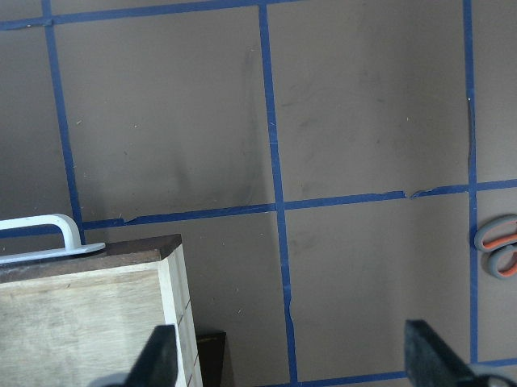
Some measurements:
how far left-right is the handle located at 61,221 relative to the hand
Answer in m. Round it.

Left 0.17 m

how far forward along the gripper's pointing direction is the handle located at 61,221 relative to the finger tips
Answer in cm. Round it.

Roughly 14 cm

